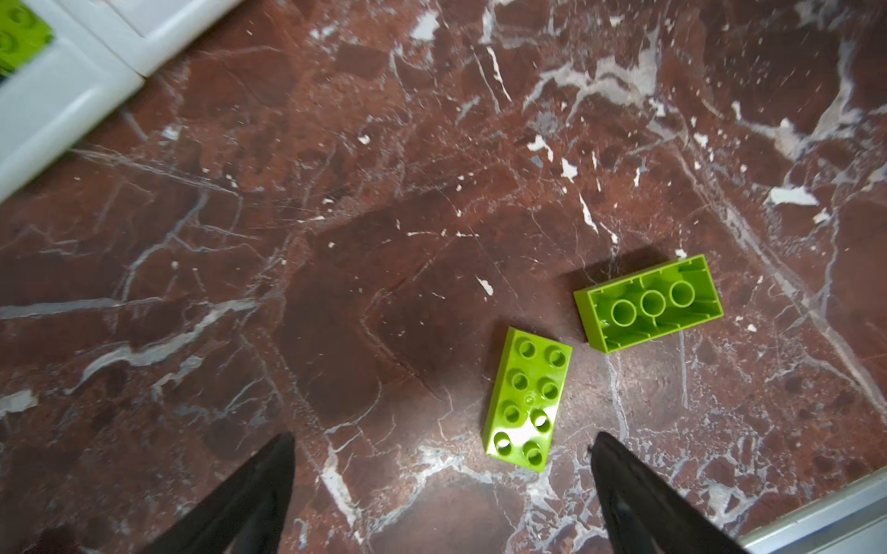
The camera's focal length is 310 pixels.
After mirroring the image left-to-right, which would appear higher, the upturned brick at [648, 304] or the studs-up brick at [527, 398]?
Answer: the upturned brick
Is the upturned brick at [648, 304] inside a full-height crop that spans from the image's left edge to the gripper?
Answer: no
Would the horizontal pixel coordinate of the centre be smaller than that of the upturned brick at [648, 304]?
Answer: yes
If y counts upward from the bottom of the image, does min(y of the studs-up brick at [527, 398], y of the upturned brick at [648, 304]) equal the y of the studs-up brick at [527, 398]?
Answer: yes
